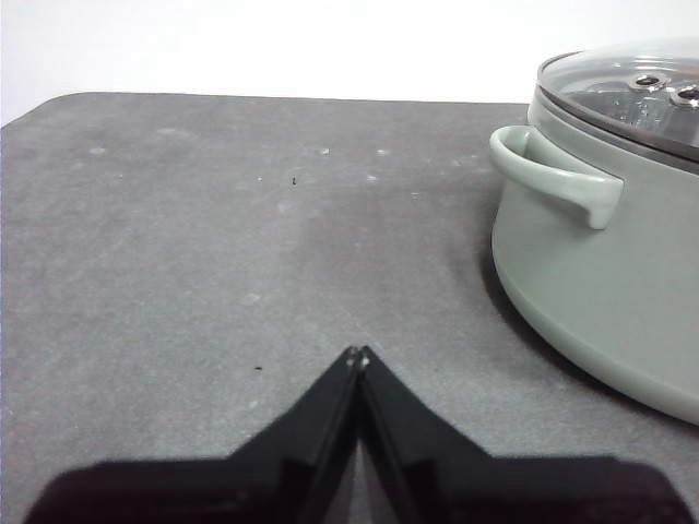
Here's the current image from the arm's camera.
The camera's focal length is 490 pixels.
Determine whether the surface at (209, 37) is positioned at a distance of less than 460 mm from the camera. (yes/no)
no

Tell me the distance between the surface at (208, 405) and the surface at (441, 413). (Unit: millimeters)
My estimate is 120 mm.

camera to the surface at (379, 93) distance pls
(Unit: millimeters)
727 mm, roughly.

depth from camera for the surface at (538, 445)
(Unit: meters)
It's 0.242 m away.

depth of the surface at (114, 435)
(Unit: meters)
It's roughly 0.239 m from the lens.

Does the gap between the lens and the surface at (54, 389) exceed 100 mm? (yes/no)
yes

